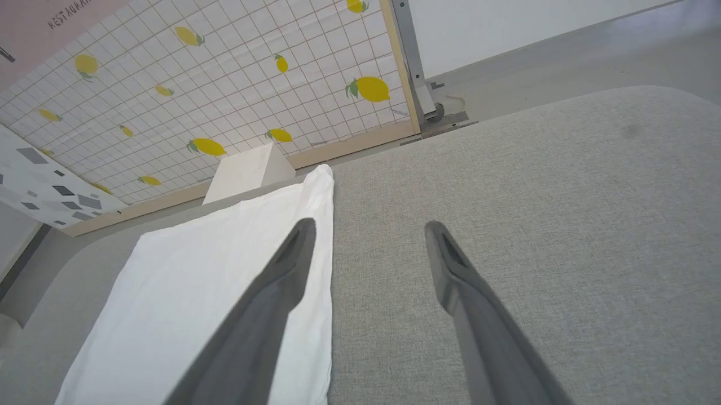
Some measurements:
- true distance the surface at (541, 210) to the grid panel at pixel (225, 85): 84.1 cm
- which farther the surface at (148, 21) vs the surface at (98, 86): The surface at (98, 86)
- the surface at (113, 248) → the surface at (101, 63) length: 58.3 cm
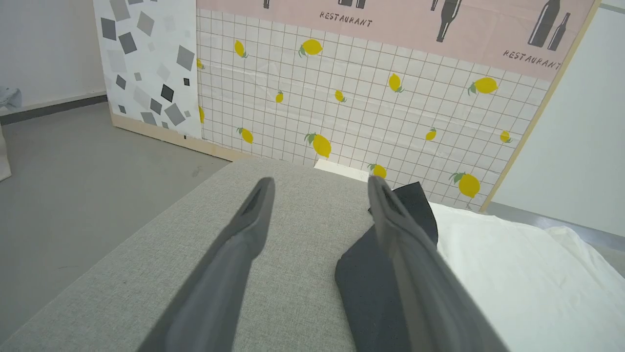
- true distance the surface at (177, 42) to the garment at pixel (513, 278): 124.7 cm
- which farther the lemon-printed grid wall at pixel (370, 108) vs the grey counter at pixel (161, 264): The lemon-printed grid wall
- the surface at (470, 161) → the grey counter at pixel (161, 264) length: 99.3 cm
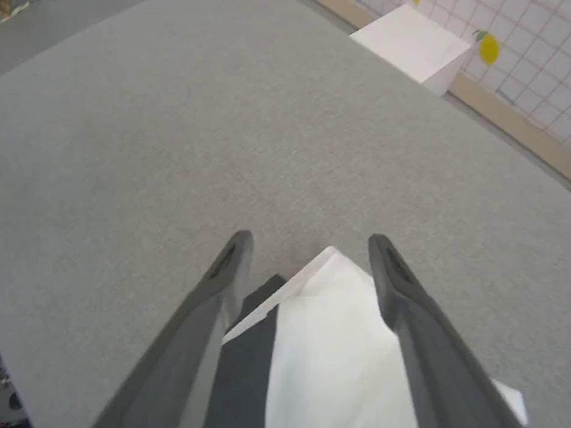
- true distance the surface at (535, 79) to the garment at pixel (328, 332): 78.0 cm
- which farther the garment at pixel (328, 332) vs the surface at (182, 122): The surface at (182, 122)
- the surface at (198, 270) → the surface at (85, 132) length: 20.4 cm
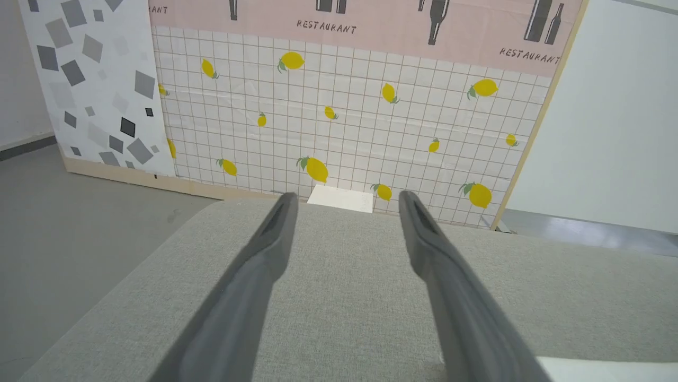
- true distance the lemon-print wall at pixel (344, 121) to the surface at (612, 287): 73.8 cm
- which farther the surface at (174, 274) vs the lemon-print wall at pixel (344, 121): The lemon-print wall at pixel (344, 121)
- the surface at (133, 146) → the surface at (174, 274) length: 100.9 cm
